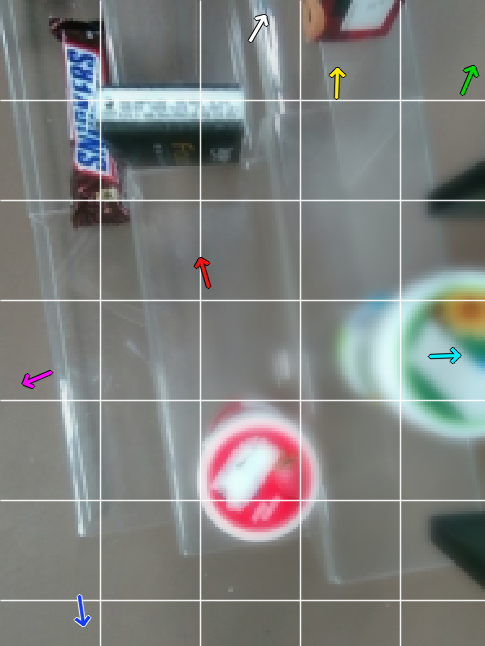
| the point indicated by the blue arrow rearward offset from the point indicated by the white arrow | 13.4 cm |
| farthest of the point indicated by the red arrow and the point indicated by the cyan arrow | The point indicated by the red arrow |
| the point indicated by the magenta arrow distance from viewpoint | 38.8 cm |
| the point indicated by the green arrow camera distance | 40.3 cm |
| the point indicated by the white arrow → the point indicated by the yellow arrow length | 4.5 cm |
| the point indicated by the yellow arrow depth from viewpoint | 24.9 cm |
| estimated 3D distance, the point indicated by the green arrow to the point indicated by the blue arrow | 53.8 cm |
